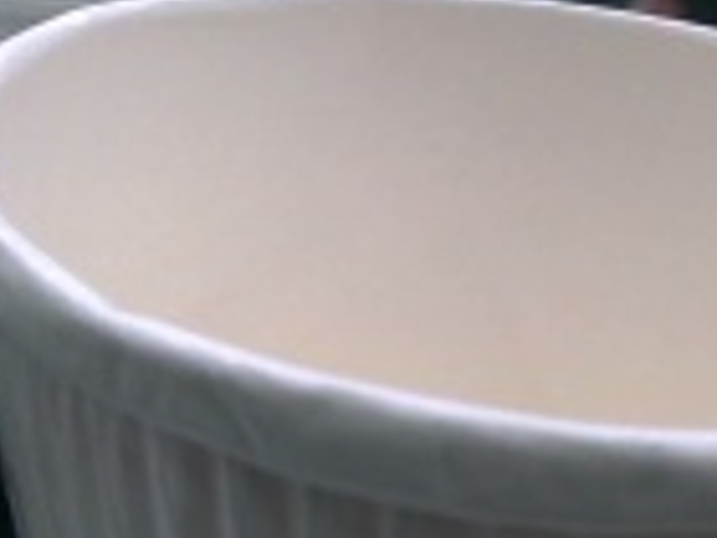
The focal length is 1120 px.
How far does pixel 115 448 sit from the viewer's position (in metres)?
0.06

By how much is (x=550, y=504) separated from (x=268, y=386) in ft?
0.04

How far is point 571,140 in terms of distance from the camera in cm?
9.8

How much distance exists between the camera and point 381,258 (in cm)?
10.4

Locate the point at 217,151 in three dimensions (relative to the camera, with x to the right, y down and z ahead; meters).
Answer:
(-0.012, -0.010, 0.097)

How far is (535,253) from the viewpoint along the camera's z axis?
3.93 inches

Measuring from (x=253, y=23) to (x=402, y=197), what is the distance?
2.1cm

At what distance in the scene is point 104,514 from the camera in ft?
0.20

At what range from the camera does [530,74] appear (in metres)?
0.10

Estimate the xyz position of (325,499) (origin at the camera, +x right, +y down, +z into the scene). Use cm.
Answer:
(-0.2, 1.1, 5.2)

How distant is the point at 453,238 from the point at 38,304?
52mm

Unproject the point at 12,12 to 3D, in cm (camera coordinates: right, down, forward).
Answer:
(-7.8, -5.8, 24.8)

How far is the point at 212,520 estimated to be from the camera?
5.6 cm

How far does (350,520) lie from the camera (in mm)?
52

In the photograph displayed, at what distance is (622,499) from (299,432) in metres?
0.01

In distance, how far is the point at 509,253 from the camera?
0.10 metres
